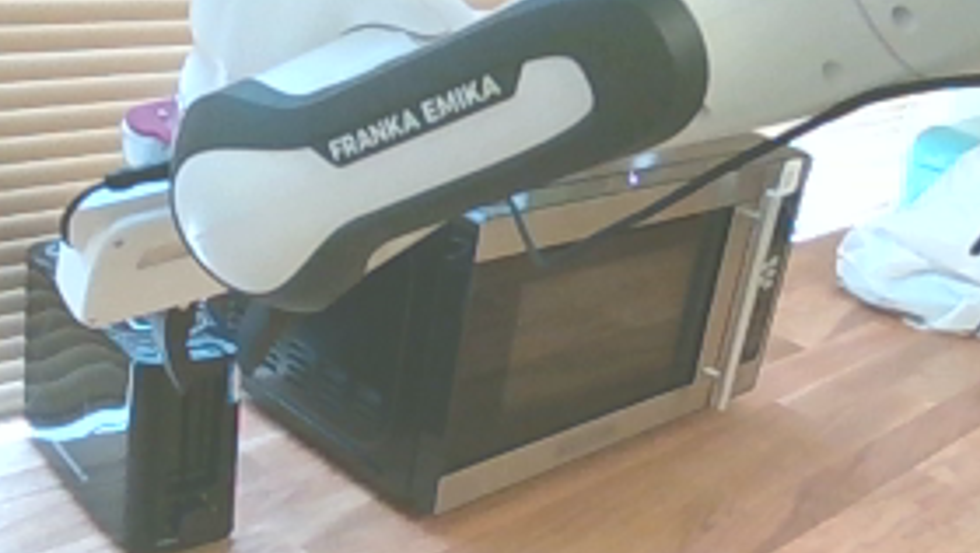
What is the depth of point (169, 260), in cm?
73.4
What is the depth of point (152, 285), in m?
0.741
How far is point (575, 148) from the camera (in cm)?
47.6
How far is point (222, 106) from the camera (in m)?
0.558
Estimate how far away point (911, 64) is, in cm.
44.6
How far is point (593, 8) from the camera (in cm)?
45.2
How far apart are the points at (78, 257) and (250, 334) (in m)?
0.167
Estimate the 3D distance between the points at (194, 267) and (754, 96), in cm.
37.8
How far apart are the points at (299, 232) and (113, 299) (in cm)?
21.7
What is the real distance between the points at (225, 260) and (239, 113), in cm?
6.1
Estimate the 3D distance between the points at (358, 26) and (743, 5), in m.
0.229
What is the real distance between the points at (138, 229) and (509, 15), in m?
0.297
